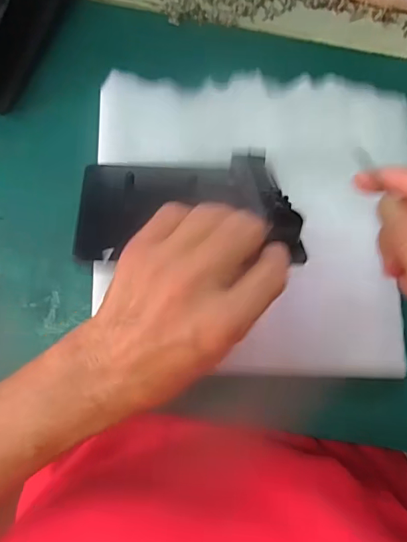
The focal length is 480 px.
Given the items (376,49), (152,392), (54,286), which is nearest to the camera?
(152,392)

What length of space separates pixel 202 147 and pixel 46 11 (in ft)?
0.506

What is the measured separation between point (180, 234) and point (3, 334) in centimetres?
18.0

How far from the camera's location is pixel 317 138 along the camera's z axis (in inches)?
14.18

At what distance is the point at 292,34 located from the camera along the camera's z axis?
15.25 inches

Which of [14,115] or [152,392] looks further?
[14,115]

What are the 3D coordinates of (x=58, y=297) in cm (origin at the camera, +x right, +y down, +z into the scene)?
(-10.6, 2.0, 35.1)

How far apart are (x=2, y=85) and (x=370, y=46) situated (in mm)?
287

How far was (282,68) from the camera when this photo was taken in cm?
37.4

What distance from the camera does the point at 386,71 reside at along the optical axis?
38.1 centimetres

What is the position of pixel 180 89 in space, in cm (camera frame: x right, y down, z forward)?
(-1.7, -13.7, 36.5)

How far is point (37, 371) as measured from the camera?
25.1 cm

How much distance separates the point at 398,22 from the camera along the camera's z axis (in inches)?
15.32

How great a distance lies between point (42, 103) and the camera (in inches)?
14.16

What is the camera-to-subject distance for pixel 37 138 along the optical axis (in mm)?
359

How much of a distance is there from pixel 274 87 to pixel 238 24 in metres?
0.063

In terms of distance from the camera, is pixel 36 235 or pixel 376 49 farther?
pixel 376 49

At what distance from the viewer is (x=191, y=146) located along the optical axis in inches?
13.97

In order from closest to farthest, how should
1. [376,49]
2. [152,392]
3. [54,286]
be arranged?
[152,392], [54,286], [376,49]

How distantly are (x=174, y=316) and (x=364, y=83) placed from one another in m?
0.265

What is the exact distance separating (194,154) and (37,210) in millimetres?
122

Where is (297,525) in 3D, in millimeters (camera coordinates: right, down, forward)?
(50, 136, 256)

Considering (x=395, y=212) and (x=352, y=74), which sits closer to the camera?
(x=395, y=212)
